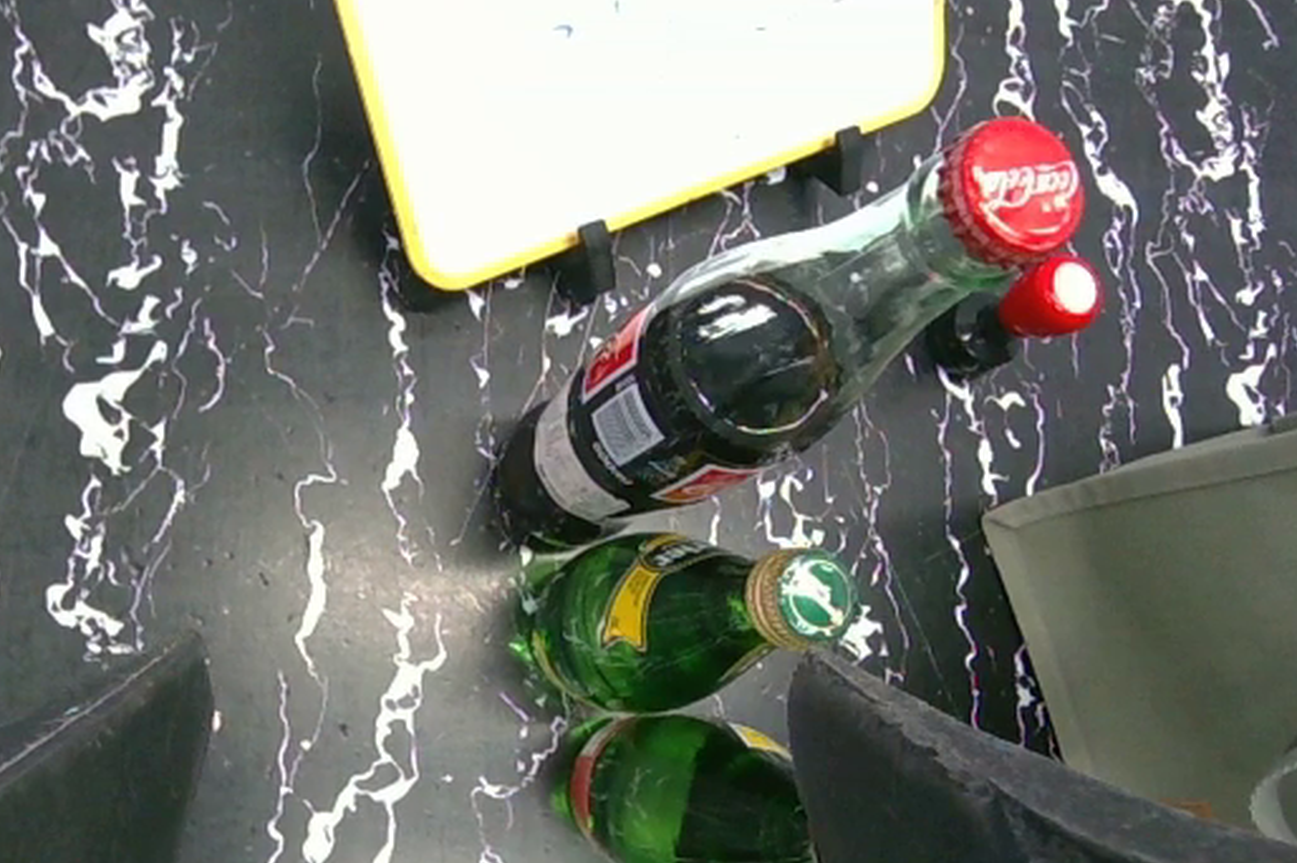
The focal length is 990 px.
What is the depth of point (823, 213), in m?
0.499
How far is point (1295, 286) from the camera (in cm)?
57.3
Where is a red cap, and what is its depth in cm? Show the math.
Position in the image: (1010, 180)
Edges: (976, 129), (1048, 254)
Apparent size = √((1048 − 976)² + (254 − 129)²) = 144 px
Real size ≈ 2.6 cm
Distance from the camera = focal length × real size / apparent size = 990 × 2.6 / 144 = 17.9 cm
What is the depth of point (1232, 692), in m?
0.397
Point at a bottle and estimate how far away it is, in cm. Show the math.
Position in the image: (768, 339)
Edges: (735, 250), (832, 427)
Apparent size = √((832 − 735)² + (427 − 250)²) = 202 px
Real size ≈ 5.2 cm
Distance from the camera = focal length × real size / apparent size = 990 × 5.2 / 202 = 25.5 cm
